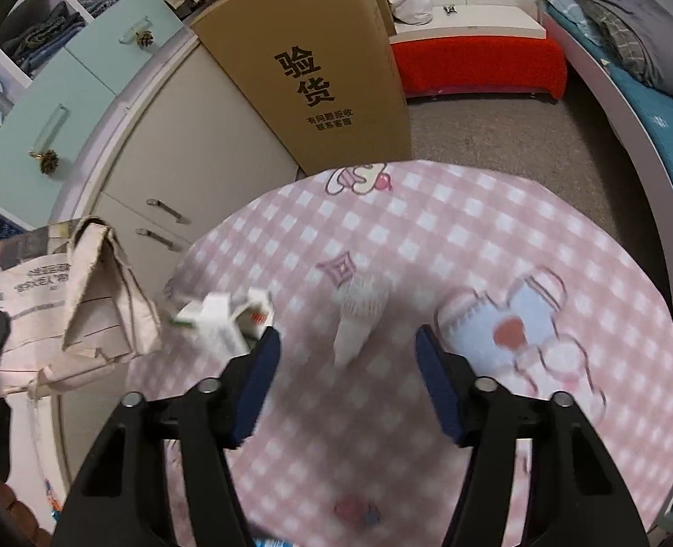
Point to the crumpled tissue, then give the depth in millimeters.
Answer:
(360, 307), 177 millimeters

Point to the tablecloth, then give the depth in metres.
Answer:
[437, 234], 0.172 metres

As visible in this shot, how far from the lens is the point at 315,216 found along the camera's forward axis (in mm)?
212

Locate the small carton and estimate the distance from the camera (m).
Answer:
(224, 320), 0.160 m

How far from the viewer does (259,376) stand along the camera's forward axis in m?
0.091

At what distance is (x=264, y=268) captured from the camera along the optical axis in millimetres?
216

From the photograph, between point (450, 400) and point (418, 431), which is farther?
point (418, 431)

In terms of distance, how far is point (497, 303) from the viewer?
0.145 meters

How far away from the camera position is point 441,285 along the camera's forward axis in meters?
0.162

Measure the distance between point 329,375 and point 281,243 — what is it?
106 millimetres

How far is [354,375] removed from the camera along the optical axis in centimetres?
16.6

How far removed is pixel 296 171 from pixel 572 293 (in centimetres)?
110.1

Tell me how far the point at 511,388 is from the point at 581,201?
1.028m

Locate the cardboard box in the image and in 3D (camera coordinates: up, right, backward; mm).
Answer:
[319, 71], at (557, -52, -628)

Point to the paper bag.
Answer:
[97,298]

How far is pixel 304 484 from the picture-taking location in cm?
15.2

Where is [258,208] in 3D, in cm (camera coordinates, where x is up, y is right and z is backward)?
(5.7, -6.9, -23.8)

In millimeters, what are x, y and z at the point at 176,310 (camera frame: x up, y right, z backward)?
(-38, -157, -243)

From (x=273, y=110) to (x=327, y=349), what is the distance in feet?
2.827

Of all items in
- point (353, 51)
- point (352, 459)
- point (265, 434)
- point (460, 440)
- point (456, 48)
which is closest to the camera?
point (460, 440)

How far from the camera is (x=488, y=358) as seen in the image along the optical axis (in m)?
0.139
